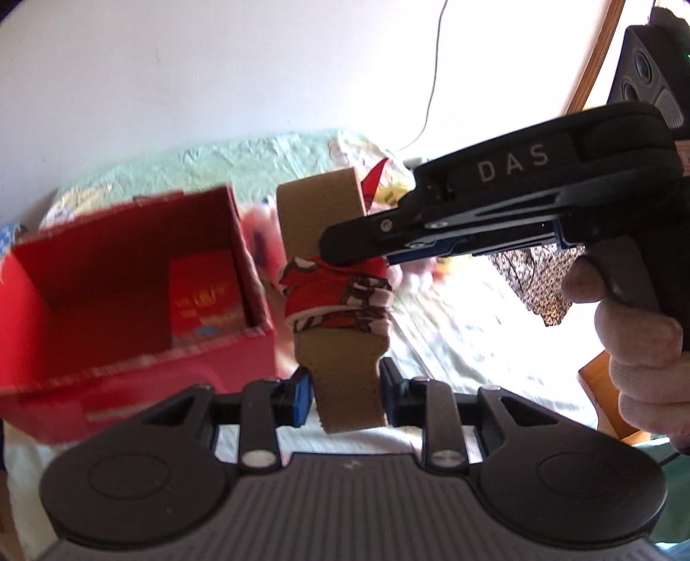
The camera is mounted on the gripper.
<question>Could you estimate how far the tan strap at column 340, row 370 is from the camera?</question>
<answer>0.13 m.</answer>
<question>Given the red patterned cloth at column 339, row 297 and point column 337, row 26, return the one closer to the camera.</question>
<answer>The red patterned cloth at column 339, row 297.</answer>
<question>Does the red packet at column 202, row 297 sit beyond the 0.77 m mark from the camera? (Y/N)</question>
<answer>N.</answer>
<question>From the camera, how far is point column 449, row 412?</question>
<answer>0.08 m.</answer>
